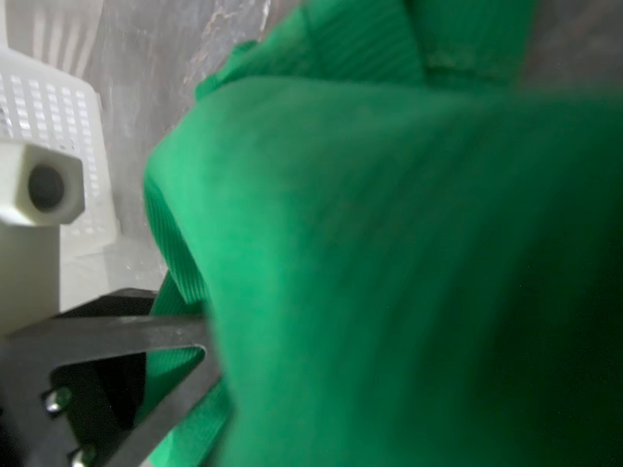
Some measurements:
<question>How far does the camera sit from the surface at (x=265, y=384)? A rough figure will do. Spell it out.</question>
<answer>Sixty millimetres.</answer>
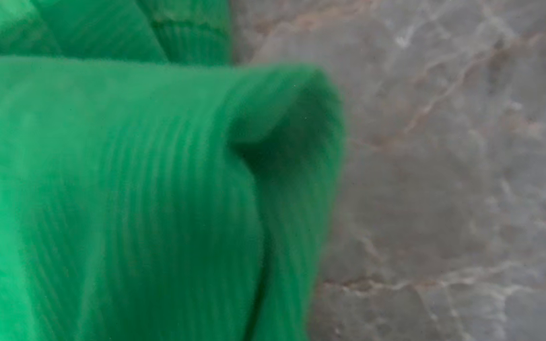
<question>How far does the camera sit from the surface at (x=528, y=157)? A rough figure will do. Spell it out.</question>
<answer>Ninety-two millimetres.</answer>
